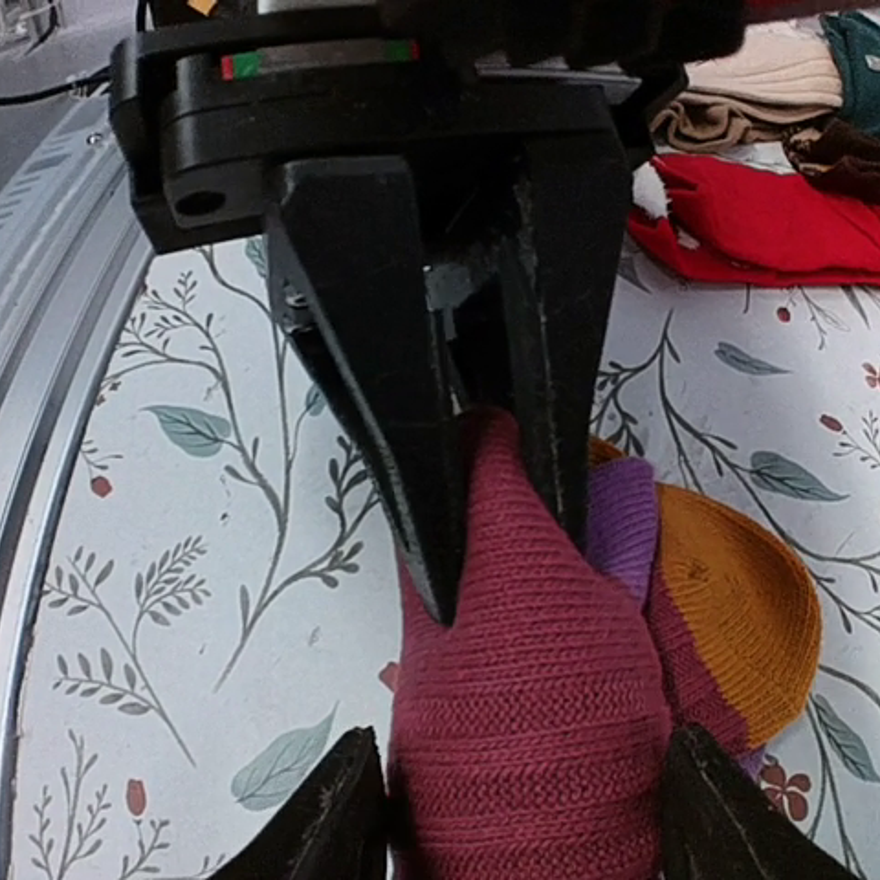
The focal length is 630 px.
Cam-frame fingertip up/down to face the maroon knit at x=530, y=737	Up.
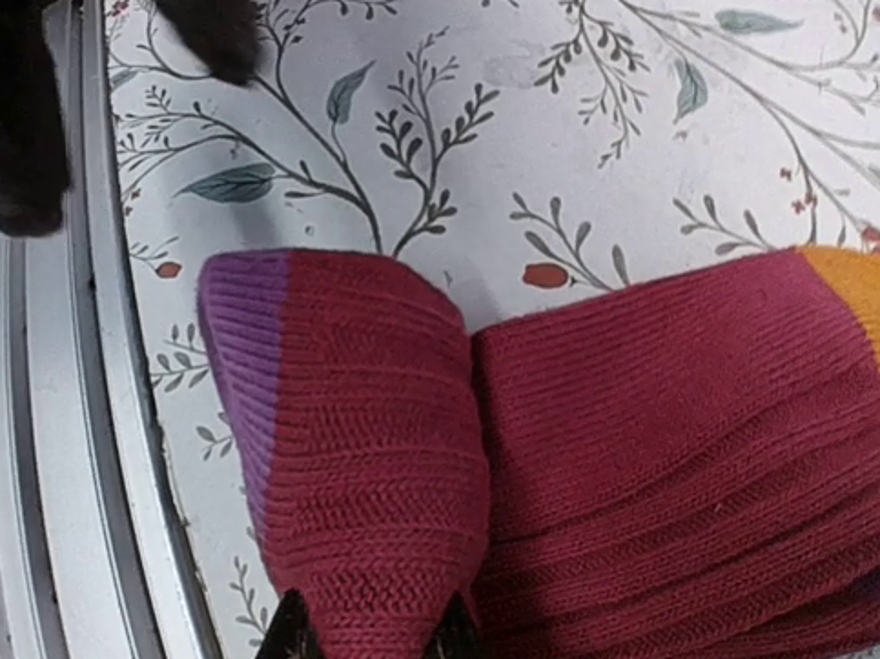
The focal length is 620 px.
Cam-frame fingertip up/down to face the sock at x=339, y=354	Up.
